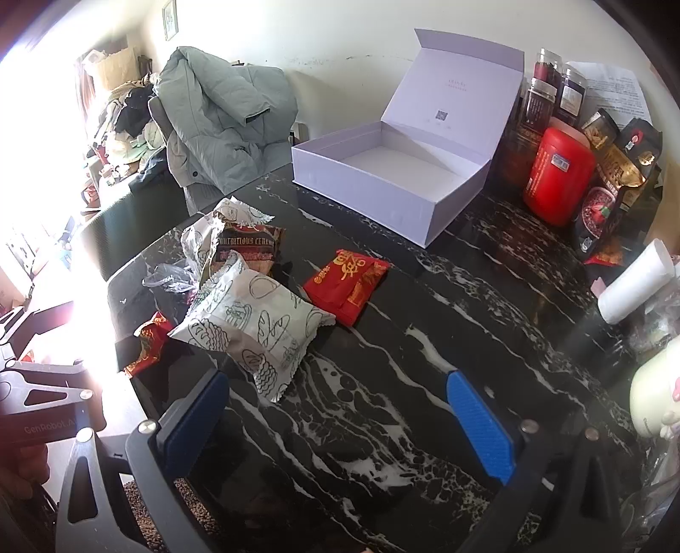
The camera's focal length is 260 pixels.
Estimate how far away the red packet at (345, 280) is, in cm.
22.6
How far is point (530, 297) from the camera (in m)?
0.235
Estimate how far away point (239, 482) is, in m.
0.141
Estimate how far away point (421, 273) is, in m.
0.255
